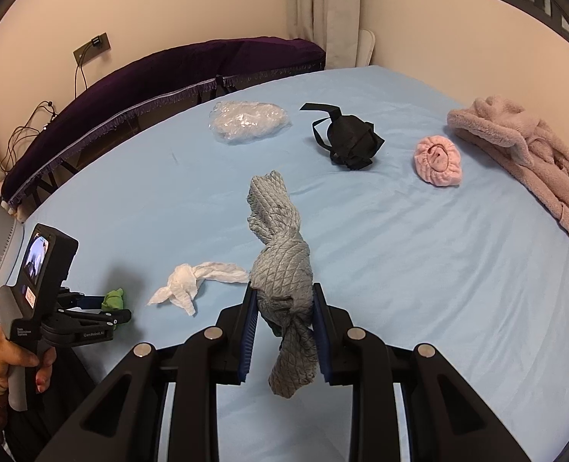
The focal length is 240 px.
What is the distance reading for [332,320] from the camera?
3.48 inches

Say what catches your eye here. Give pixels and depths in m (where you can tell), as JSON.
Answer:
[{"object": "knotted gray quilted cloth", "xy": [279, 253], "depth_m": 0.118}, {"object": "clear plastic bag", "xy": [247, 119]}, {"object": "pink fleece robe", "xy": [528, 154]}]

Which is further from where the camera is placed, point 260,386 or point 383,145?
point 383,145

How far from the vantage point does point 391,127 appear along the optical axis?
0.431 meters

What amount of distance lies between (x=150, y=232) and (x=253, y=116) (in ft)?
0.897

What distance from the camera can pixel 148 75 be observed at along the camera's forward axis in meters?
0.571

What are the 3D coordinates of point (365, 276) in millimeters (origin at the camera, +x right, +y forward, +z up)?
(93, 254, -52)

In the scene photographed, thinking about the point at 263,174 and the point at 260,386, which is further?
the point at 263,174

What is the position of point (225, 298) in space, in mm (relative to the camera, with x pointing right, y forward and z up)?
(-68, 254, -77)

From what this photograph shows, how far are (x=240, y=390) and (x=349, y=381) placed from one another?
182 mm

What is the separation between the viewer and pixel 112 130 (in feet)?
2.020

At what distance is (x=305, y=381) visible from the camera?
0.105m

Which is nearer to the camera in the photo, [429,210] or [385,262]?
[385,262]

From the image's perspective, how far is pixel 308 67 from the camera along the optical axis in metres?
0.821

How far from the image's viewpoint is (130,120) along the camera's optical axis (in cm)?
66.4

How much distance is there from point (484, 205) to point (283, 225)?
388mm

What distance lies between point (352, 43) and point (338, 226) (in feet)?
2.980

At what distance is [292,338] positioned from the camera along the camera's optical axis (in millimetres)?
108
